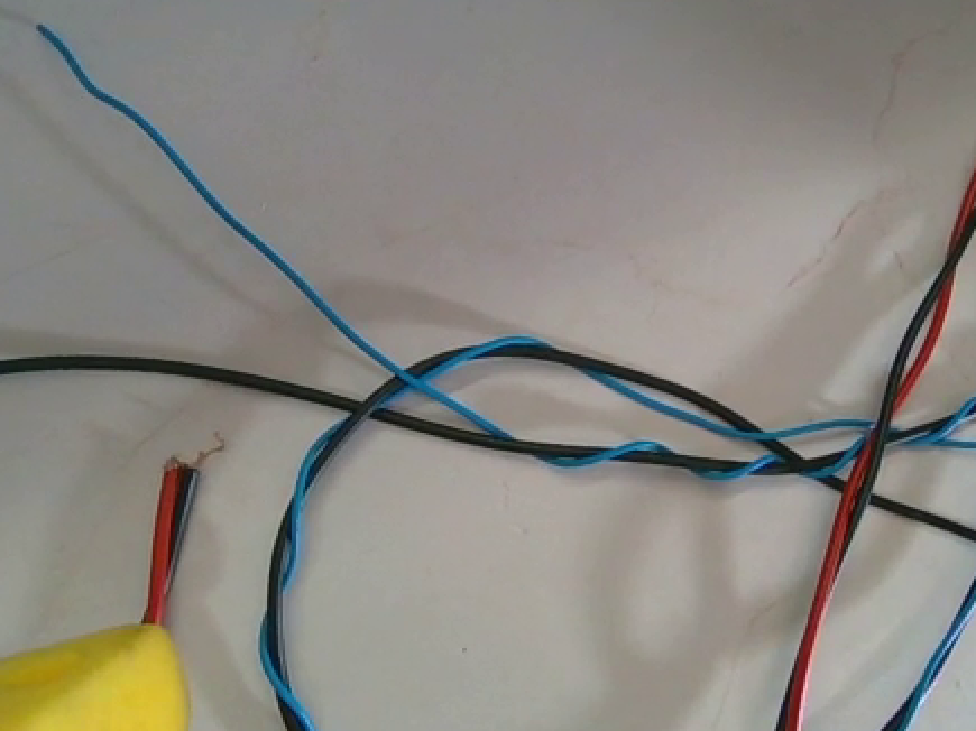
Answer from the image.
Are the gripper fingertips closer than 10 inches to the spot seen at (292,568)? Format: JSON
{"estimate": true}
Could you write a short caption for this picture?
Twisted blue, black and red wires lie across a pale surface, with a yellow object in the bottom left corner.
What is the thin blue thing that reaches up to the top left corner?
A blue wire
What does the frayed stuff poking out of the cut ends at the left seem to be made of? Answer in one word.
Copper
